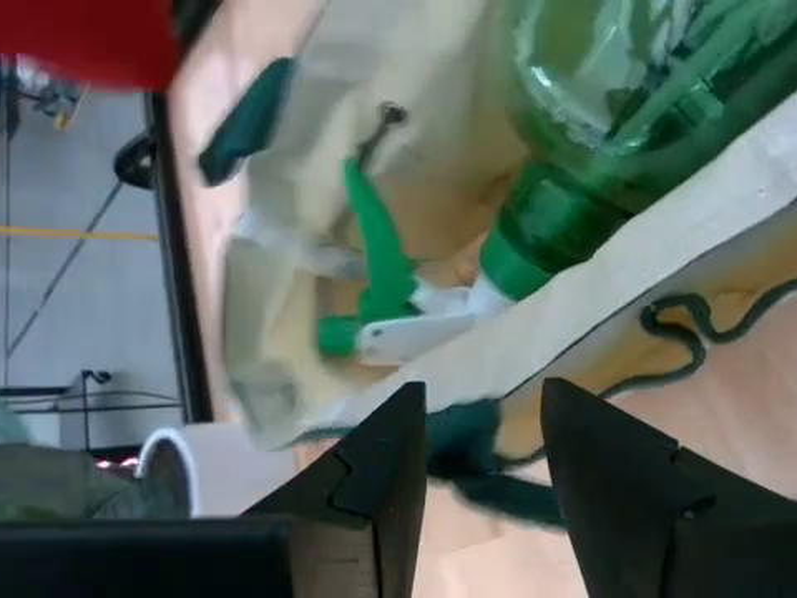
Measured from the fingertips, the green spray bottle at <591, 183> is 70 mm away.
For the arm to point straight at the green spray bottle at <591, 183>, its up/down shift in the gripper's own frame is 37 mm up.
